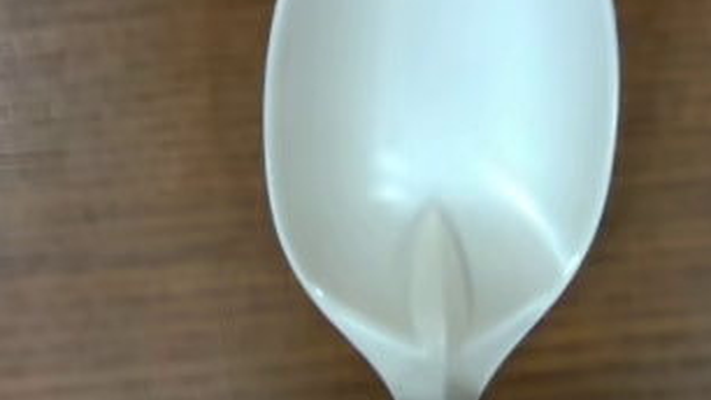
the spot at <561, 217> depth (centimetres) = 8
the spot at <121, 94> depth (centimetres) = 9
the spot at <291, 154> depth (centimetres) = 9
